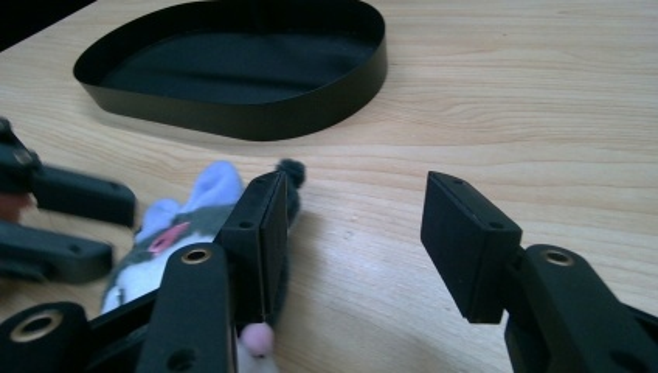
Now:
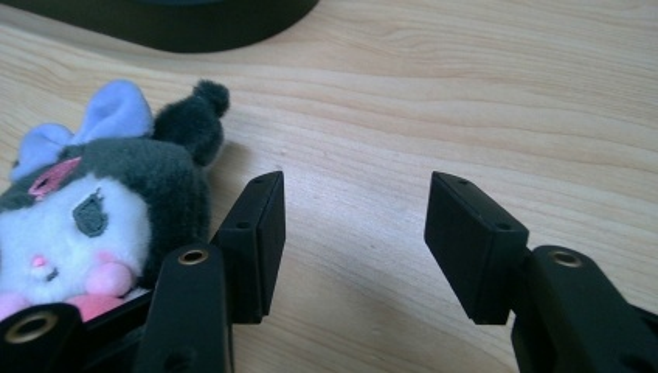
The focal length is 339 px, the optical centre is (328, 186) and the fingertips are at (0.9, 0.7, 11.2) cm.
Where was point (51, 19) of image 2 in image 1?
[168, 125]
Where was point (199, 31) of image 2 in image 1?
[280, 122]
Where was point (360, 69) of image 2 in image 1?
[422, 141]
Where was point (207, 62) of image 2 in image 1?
[285, 147]
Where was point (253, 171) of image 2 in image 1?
[326, 238]
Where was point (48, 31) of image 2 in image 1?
[167, 134]
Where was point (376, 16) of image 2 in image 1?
[433, 96]
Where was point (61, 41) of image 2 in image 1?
[174, 140]
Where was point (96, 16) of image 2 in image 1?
[202, 118]
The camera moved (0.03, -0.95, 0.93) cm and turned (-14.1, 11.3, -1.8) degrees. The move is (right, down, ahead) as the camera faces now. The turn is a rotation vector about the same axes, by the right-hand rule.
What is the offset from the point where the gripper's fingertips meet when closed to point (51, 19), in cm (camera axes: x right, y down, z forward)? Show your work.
Same point in image 1: (168, 125)
Lens distortion: small
Without the rotation = (168, 125) rotated by (14.1, -11.3, 1.8) degrees = (60, 10)
Disparity in x = 60 - 51 = 9 px, too small to triangulate
Depth by eye ≈ 20.1 cm
Right of the camera ≈ -16.6 cm
Down from the camera ≈ -10.0 cm
Offset = (right, down, depth) - fingertips = (-16.6, -10.0, 20.1) - (0.9, 0.7, 11.2) = (-17.5, -10.7, 8.9) cm
Between the fingers? no
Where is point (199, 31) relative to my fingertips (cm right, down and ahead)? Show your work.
Same point in image 1: (280, 122)
Lens distortion: small, but the point shifts too little to triangulate reliably
Depth by eye ≈ 17.6 cm
Right of the camera = (x - centre x) · depth / focal length = (199 - 328) · 17.6 / 339 = -6.7 cm
Down from the camera = (y - centre y) · depth / focal length = (31 - 186) · 17.6 / 339 = -8.0 cm
Offset = (right, down, depth) - fingertips = (-6.7, -8.0, 17.6) - (0.9, 0.7, 11.2) = (-7.6, -8.7, 6.4) cm
Between the fingers? no
